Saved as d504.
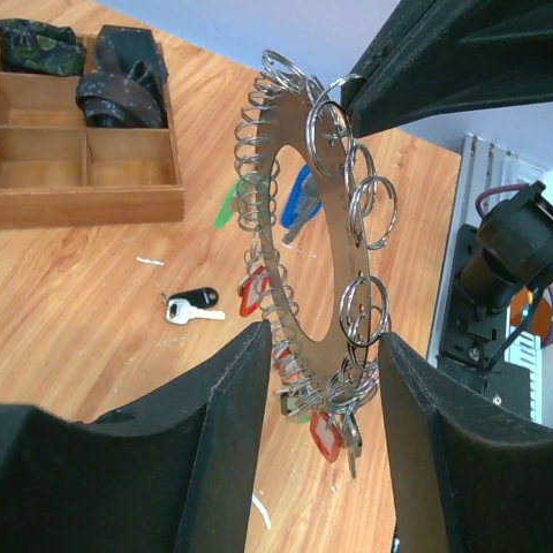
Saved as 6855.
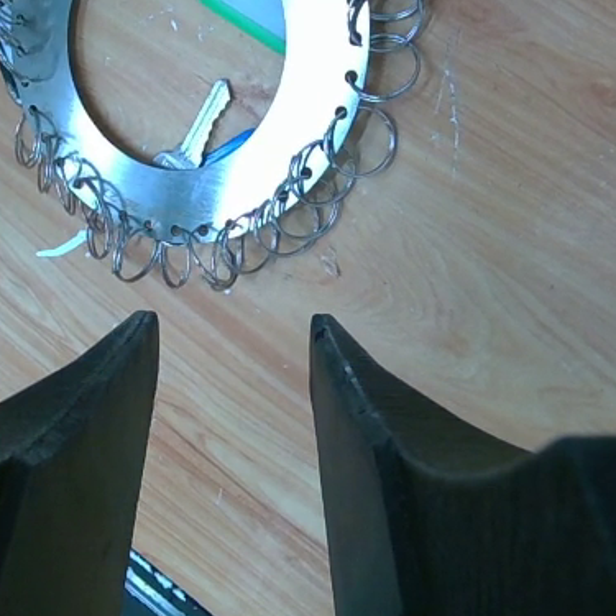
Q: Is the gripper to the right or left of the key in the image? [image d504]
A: Right.
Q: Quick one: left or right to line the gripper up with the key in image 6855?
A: Left.
